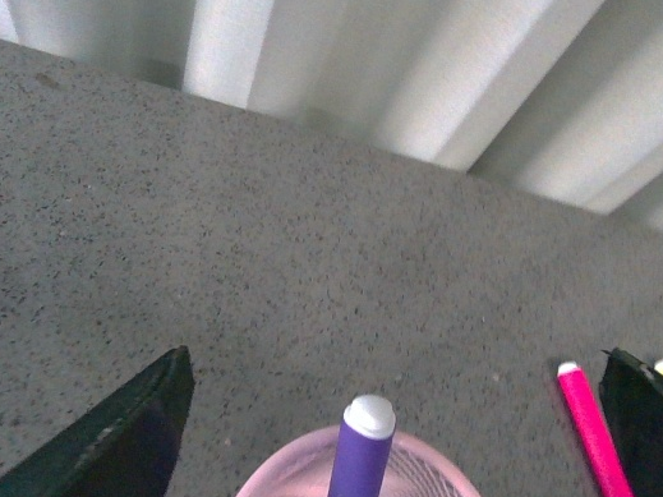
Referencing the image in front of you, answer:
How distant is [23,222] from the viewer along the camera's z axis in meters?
0.258

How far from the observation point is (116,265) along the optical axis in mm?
262

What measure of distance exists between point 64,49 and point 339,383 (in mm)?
277

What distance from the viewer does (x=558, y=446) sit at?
295 millimetres

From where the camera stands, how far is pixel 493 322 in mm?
335

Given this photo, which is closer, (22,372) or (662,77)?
(22,372)

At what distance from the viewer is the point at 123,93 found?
0.336 metres

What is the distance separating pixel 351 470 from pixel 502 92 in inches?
11.92

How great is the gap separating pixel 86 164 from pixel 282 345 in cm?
15.2

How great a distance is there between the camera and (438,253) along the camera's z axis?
0.354 m

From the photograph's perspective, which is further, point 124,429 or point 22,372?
point 22,372

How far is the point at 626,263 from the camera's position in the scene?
438mm

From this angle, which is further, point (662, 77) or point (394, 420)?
point (662, 77)

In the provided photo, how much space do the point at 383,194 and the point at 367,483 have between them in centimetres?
25.7

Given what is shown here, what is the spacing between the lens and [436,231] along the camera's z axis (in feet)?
1.206

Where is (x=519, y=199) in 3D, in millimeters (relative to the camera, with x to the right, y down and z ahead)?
(160, -41, 431)

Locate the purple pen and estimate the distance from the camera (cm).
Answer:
[355,486], 13.6 cm

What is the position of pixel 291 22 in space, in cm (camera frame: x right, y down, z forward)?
(-2.4, -13.9, 31.8)
